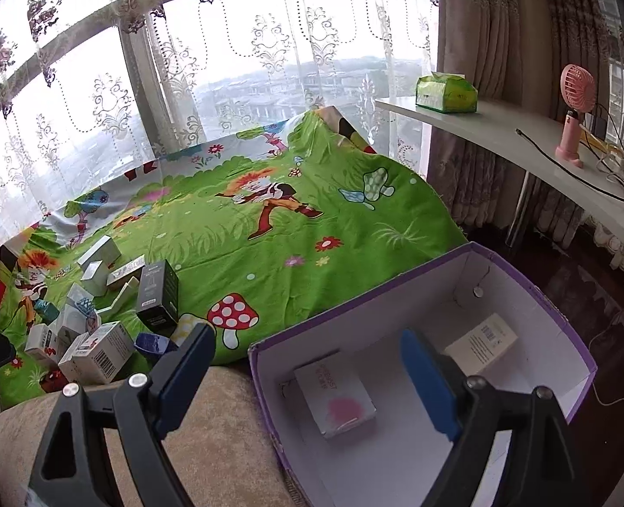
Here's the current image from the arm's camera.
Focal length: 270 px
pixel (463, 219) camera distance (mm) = 1059
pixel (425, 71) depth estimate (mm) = 683
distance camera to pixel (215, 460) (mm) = 124
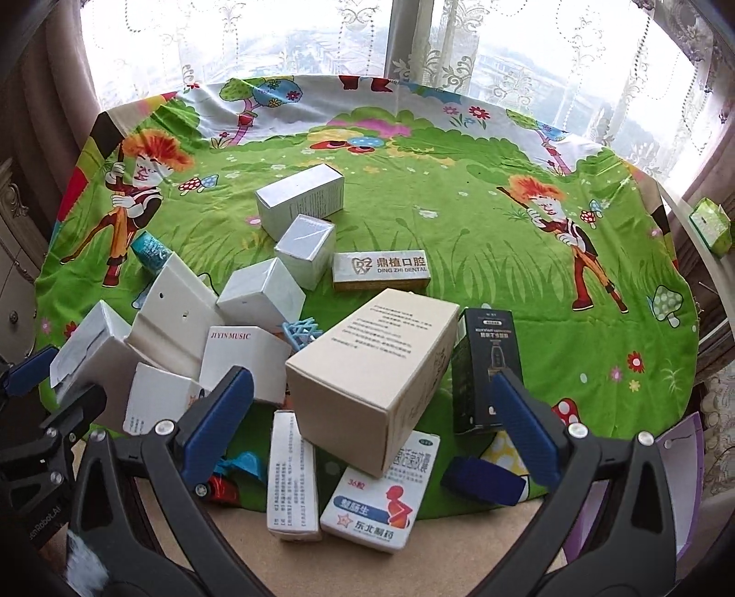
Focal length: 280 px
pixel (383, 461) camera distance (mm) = 104
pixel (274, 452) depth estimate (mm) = 122
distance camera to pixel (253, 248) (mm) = 252
